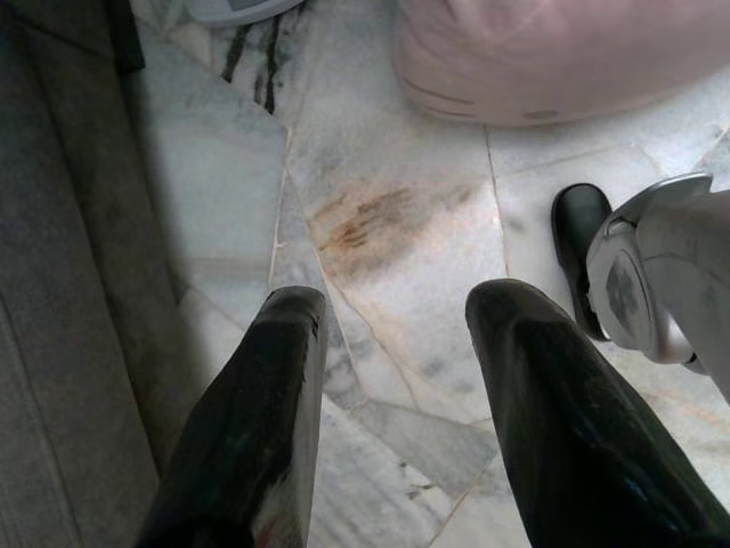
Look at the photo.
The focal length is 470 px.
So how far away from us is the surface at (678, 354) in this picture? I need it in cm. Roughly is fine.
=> 24 cm
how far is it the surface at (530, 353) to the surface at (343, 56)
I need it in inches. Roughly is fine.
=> 24 in
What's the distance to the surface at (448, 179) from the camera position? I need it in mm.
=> 591 mm
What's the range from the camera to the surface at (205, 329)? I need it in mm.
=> 705 mm
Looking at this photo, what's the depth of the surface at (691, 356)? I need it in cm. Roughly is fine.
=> 24 cm
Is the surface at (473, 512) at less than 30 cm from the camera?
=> no
